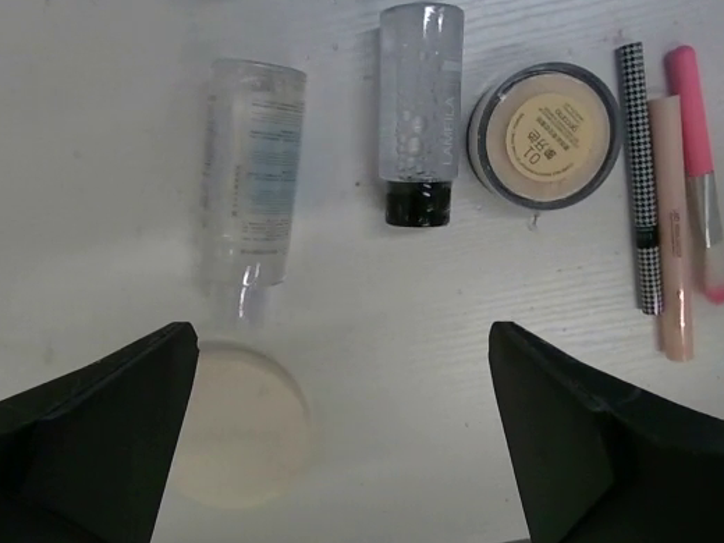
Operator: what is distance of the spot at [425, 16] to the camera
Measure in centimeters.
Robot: 22.0 cm
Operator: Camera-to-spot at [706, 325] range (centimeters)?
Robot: 27.9 cm
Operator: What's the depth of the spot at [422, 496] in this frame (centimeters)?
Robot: 30.2 cm
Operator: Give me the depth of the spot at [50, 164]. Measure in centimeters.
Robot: 26.1 cm
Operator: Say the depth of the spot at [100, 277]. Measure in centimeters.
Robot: 27.4 cm
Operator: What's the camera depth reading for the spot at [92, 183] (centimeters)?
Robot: 26.3 cm
